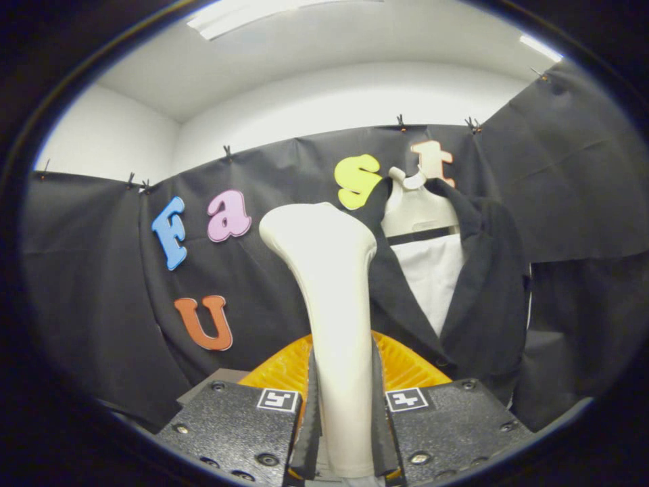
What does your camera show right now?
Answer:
Your gripper is holding a long off-white object with a wider, rounded top, in front of black cloth decorated with colourful letters and a dark jacket on a white form.
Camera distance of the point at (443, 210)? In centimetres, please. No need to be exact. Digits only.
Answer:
33
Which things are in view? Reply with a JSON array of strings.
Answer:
["long off-white object", "gripper", "black cloth backdrop", "colourful letters", "dark jacket", "white hanger or dress form", "clips", "ceiling lights"]
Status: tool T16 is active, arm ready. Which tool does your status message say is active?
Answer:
Tool T16
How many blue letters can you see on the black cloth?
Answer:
There is one blue letter.
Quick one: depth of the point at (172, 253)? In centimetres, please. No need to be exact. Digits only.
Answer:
83
